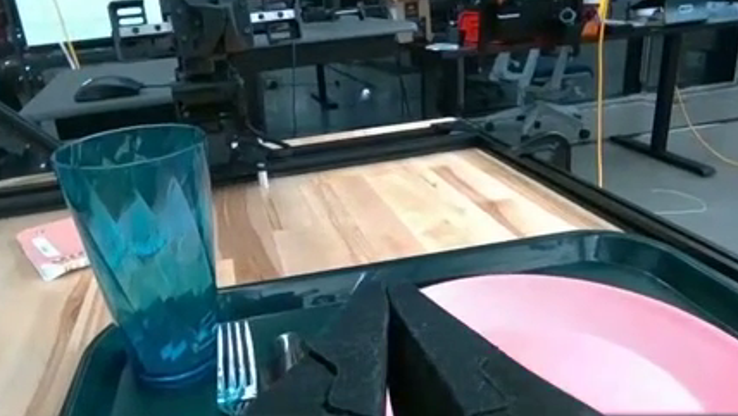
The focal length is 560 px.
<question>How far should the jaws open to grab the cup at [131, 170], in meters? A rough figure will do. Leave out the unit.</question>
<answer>0.07</answer>
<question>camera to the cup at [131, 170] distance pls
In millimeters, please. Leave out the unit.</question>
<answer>304</answer>
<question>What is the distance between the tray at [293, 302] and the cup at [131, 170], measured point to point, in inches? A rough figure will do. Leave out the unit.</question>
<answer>7</answer>
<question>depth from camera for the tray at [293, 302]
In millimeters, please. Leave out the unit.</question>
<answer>445</answer>
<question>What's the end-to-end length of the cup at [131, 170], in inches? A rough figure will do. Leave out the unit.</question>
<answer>7</answer>
